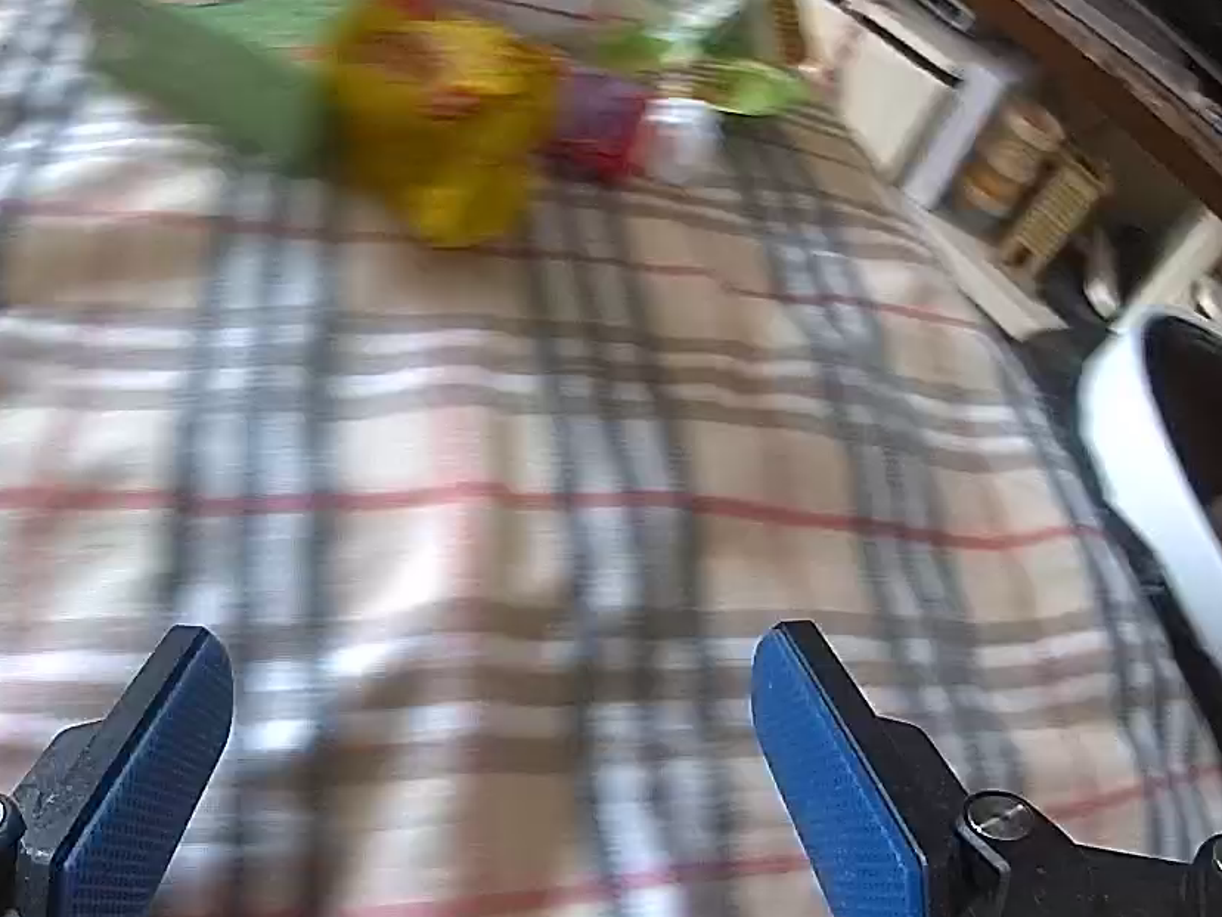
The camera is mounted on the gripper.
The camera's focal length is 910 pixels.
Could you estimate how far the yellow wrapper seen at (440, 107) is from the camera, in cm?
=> 20.2 cm
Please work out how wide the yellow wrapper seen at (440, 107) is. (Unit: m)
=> 0.054 m
